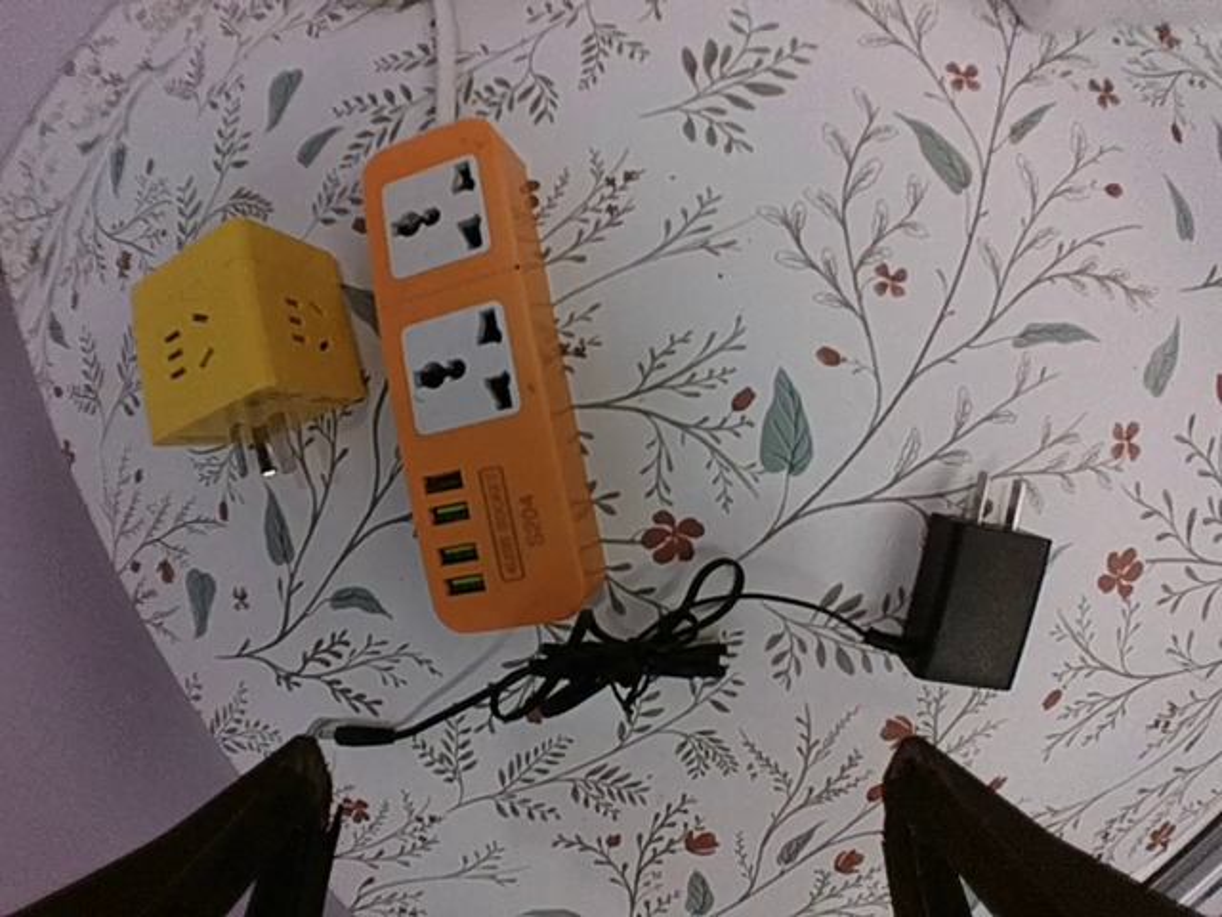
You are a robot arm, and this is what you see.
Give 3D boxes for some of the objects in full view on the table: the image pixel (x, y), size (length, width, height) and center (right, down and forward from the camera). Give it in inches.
1. black power adapter: [978, 583]; [2.4, 1.5, 1.0]; [4.4, 1.5, 7.0] in
2. yellow cube plug adapter: [243, 337]; [2.8, 2.3, 2.3]; [-4.8, -1.3, 8.0] in
3. orange power strip: [495, 472]; [6.1, 2.1, 1.3]; [-1.6, -1.1, 7.9] in

